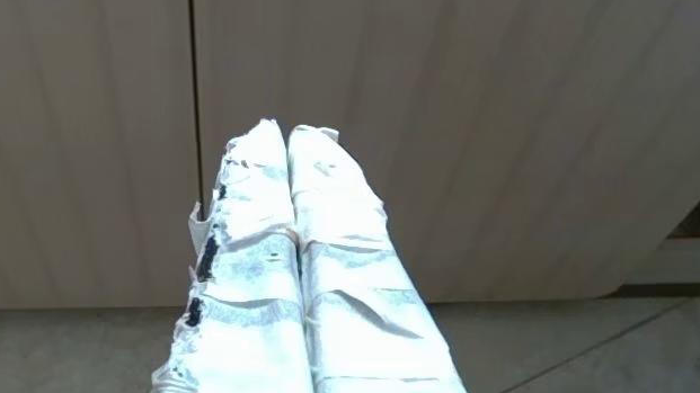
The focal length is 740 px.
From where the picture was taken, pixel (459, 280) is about 0.75 m away.
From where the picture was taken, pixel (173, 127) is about 0.50 m away.
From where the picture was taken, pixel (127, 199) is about 0.56 m away.
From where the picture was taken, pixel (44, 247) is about 0.61 m away.
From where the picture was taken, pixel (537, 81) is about 0.51 m away.
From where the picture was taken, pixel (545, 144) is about 0.57 m away.
